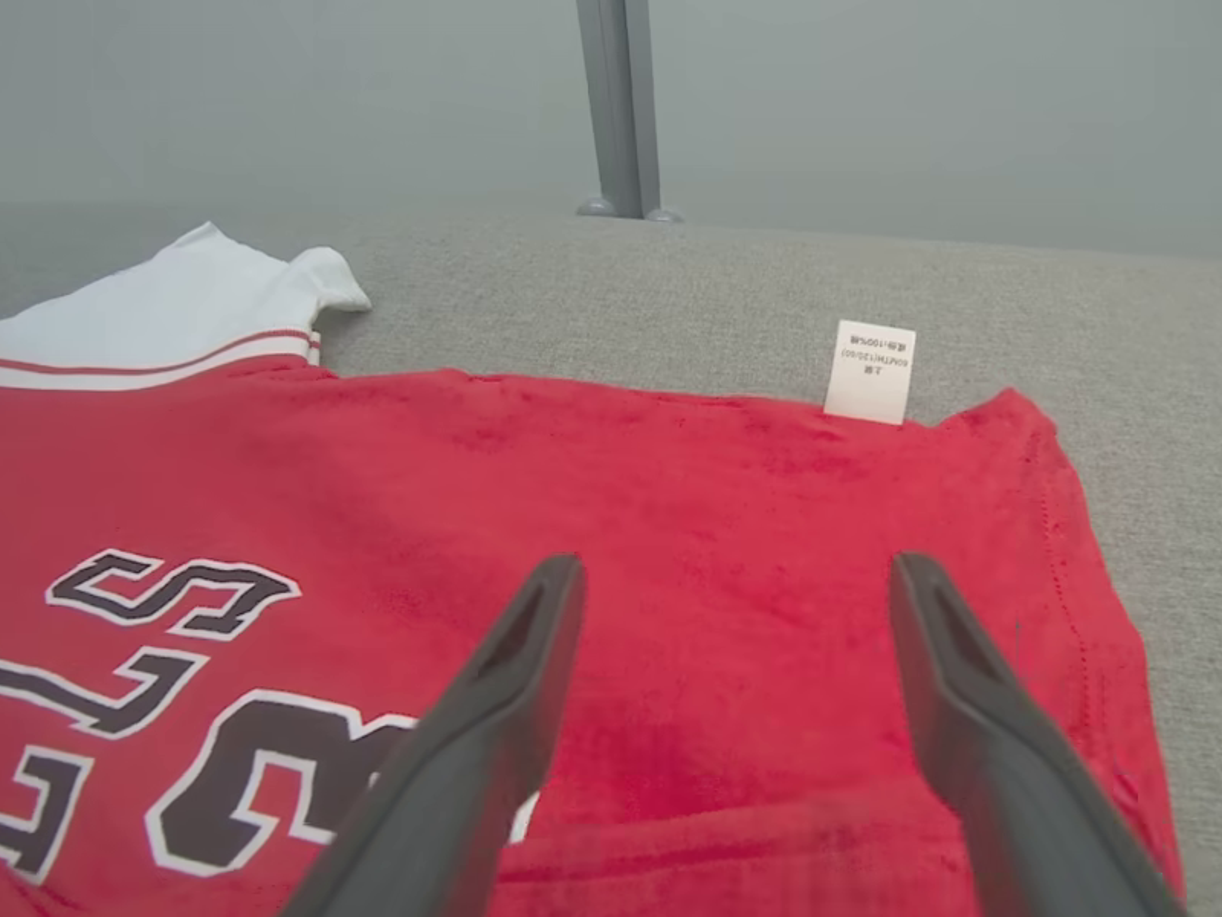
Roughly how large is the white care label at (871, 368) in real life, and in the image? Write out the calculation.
Real size ≈ 2.9 cm
Edges: (863, 418), (878, 326)
Apparent size = √((878 - 863)² + (418 - 326)²) = 93 px
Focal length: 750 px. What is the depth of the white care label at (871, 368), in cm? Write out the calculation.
Distance = focal length × real size / apparent size = 750 × 2.9 / 93 = 23.4 cm
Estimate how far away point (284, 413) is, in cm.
23.9
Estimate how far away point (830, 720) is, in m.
0.17
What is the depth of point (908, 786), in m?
0.15
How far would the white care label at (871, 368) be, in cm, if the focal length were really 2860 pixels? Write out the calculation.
Distance = focal length × real size / apparent size = 2860 × 2.9 / 93 = 89.2 cm
